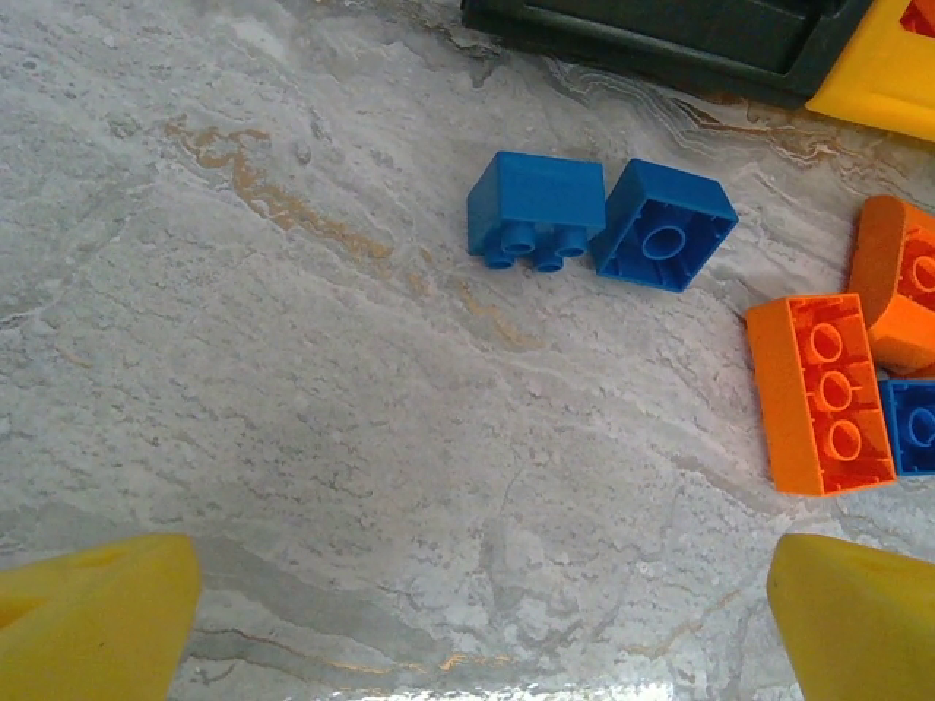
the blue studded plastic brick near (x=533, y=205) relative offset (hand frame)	1 inch right; 2 inches up; 3 inches forward
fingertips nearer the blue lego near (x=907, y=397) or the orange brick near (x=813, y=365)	The orange brick
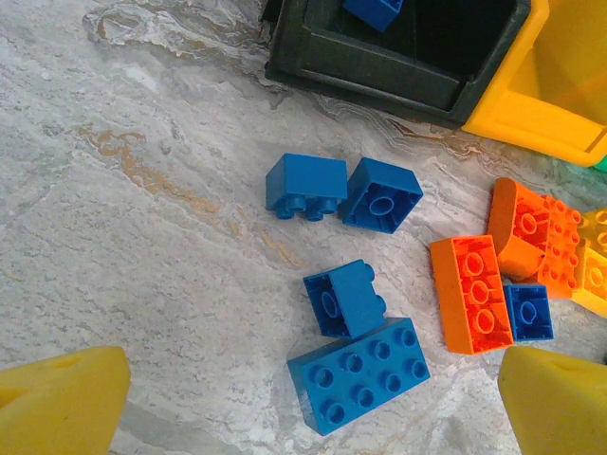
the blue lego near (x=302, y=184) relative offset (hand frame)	0 inches left; 1 inch up; 4 inches forward
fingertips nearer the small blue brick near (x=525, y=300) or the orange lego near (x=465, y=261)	The orange lego
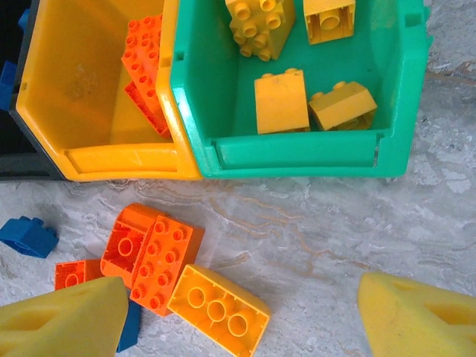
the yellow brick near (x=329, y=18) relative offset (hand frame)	2 inches right; 3 inches up; 6 inches forward
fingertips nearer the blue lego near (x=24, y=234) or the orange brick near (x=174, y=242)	The orange brick
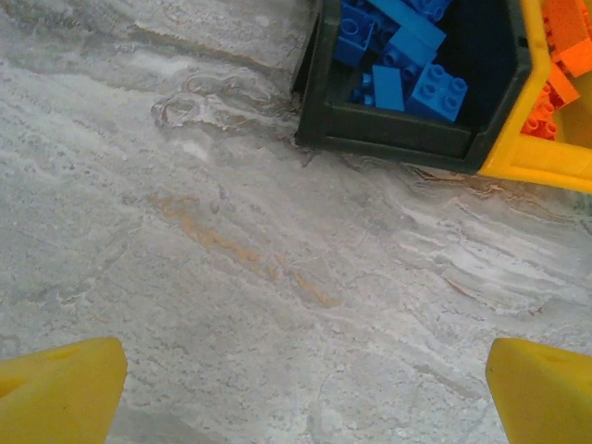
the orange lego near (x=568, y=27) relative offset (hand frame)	8 inches right; 3 inches up; 9 inches forward
